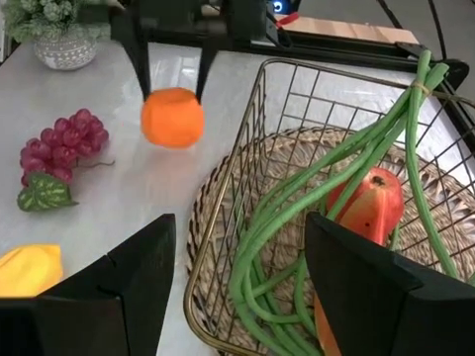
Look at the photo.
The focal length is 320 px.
The real-world width of the orange at pixel x=171, y=110 is close to 7.2 centimeters.
The orange at pixel x=171, y=110 appears at a camera distance of 37.1 centimeters.
